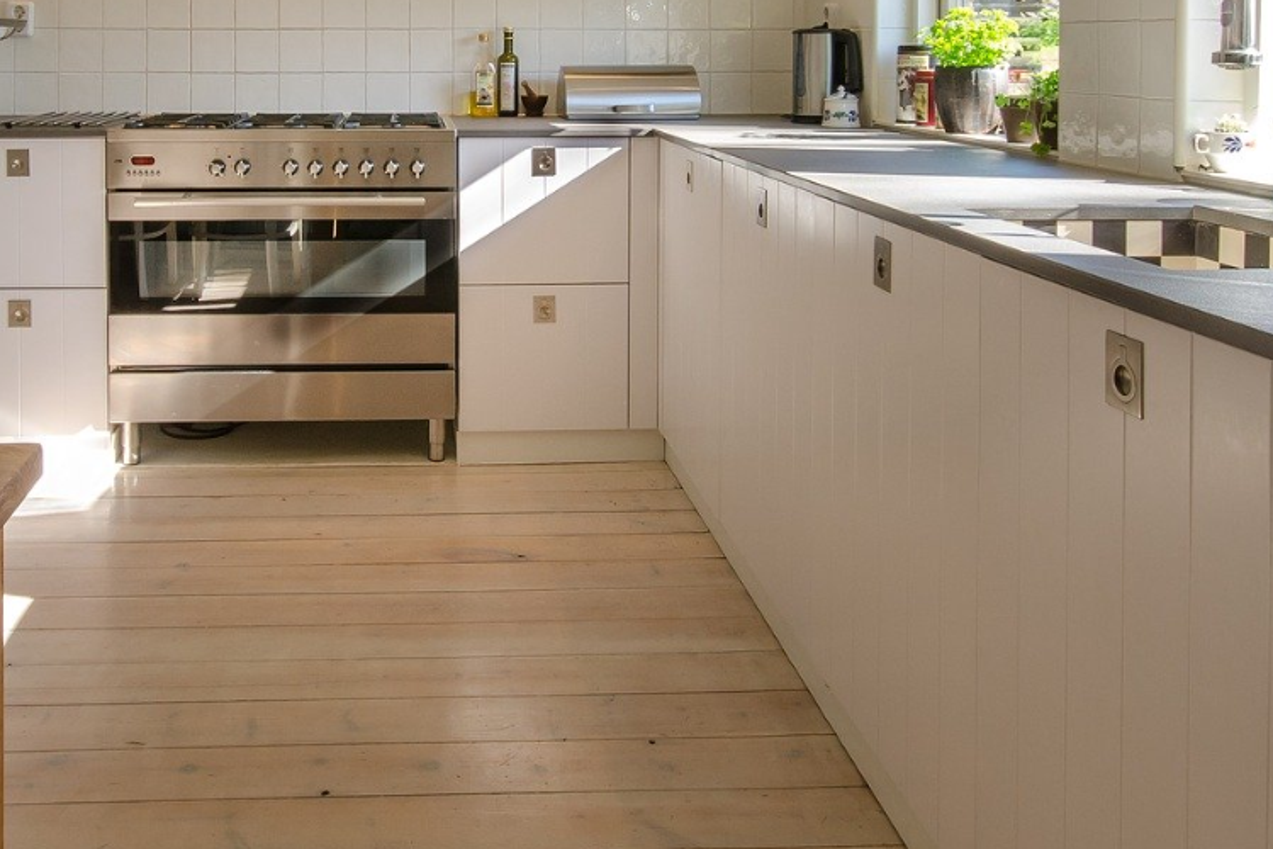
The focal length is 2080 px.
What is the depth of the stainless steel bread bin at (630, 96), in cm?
496.1
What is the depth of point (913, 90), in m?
4.531
